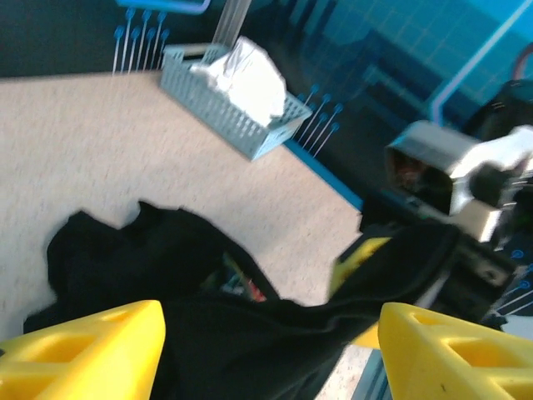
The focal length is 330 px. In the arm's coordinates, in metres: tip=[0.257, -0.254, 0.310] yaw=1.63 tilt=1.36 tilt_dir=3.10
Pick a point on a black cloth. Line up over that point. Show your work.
Black cloth: pixel (231, 347)
Where the gripper would land: below the image
Error right in the image ≈ 0.020 m
Error up in the image ≈ 0.033 m
Image right, in the arm's axes = (cos(yaw), sin(yaw)) = (cos(1.63), sin(1.63)) = (-0.059, 0.998)
Image up, in the arm's axes = (-sin(yaw), cos(yaw)) = (-0.998, -0.059)
Move = error right × image right + error up × image up = 0.020 × (-0.059, 0.998) + 0.033 × (-0.998, -0.059) = (-0.034, 0.018) m
Goal = tip + move = (0.257, -0.254) + (-0.034, 0.018) = (0.223, -0.236) m
Length of the move = √((-0.034)² + 0.018²) = 0.038 m
Lined up before the move (within 0.02 m)? 0.038 ≥ 0.02, so no
